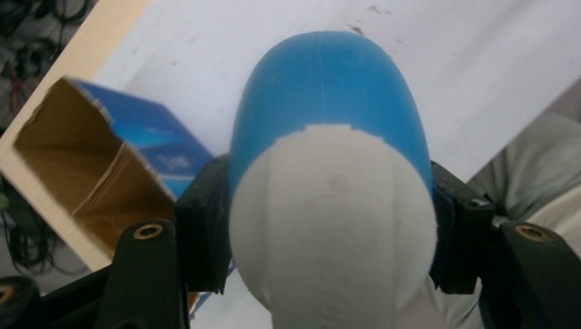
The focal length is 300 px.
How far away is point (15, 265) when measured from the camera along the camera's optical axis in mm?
1353

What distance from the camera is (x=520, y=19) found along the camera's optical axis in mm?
361

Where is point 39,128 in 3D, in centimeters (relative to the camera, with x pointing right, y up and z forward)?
(-26.6, 3.9, 31.2)

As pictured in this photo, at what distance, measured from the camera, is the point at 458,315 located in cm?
52.2

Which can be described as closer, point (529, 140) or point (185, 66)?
point (185, 66)

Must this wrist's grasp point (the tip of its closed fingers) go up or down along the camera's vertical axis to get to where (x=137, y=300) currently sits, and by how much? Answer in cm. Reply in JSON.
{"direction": "down", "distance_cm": 1.7}

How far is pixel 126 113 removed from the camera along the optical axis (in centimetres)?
32.7

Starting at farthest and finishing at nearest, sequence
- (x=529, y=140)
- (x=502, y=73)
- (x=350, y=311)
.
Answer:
(x=529, y=140) → (x=502, y=73) → (x=350, y=311)

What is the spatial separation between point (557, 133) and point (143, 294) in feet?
2.03

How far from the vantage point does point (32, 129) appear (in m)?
0.31

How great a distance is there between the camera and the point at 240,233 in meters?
0.06

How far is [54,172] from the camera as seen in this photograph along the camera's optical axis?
12.54 inches

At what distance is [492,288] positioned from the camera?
6.8 cm

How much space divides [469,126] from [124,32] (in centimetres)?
51.4

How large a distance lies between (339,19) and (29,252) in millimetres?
1664

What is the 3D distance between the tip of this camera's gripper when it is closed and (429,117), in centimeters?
32.7

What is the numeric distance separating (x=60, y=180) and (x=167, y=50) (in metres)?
0.23

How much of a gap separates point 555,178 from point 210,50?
0.57 meters

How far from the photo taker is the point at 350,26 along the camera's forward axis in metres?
0.40

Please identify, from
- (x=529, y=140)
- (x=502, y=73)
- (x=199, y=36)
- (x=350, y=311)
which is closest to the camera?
(x=350, y=311)

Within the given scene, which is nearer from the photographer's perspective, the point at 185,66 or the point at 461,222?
the point at 461,222

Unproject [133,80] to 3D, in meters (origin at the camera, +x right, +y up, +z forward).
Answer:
(-0.242, 0.130, 0.455)

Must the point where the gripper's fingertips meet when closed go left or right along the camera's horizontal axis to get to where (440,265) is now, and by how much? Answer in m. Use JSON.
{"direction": "right", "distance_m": 0.030}

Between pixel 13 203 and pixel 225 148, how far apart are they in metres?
1.36

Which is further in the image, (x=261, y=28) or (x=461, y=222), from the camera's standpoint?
(x=261, y=28)

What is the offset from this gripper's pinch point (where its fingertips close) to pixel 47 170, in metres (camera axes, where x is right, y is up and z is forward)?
(-0.269, 0.001, 0.200)

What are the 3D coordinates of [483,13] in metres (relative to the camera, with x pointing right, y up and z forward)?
(0.239, 0.189, 0.367)
